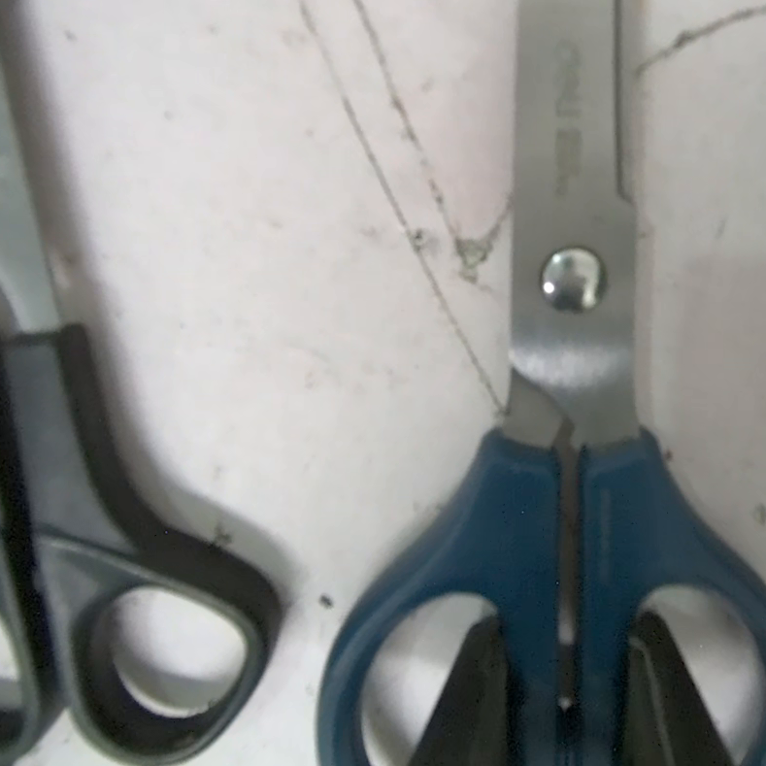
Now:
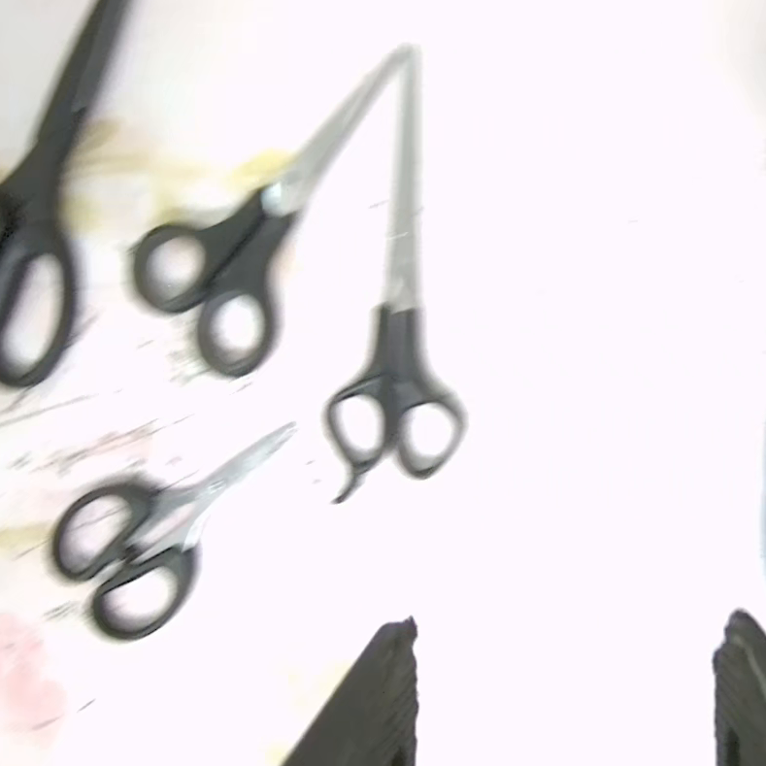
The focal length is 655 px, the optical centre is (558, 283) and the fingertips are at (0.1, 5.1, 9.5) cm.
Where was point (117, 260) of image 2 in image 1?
out of view
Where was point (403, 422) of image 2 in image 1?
[91, 636]
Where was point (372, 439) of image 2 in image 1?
[5, 685]
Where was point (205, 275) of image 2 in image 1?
out of view
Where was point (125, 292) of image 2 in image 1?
out of view
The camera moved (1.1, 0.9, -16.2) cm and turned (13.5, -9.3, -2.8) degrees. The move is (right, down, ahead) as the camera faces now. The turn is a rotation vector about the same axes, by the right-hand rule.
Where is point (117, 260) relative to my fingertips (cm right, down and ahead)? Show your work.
In image 1: out of view, so can't triangulate
Depth ≈ 26.3 cm
Right of the camera ≈ -17.8 cm
Down from the camera ≈ -0.8 cm
Offset = (right, down, depth) − fingertips = (-17.8, -0.8, 26.3) − (0.1, 5.1, 9.5) = (-17.9, -5.9, 16.8) cm
Is that point where the fingertips would close? no
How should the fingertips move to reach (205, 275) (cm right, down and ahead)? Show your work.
In image 1: out of view, so can't triangulate
Depth ≈ 25.0 cm
Right of the camera = (x − centre x) × depth / focal length = (205 − 558) × 25.0 / 655 = -13.5 cm
Down from the camera = (y − centre y) × depth / focal length = (275 − 283) × 25.0 / 655 = -0.3 cm
Offset = (right, down, depth) − fingertips = (-13.5, -0.3, 25.0) − (0.1, 5.1, 9.5) = (-13.6, -5.4, 15.5) cm
Is that point where the fingertips would close? no
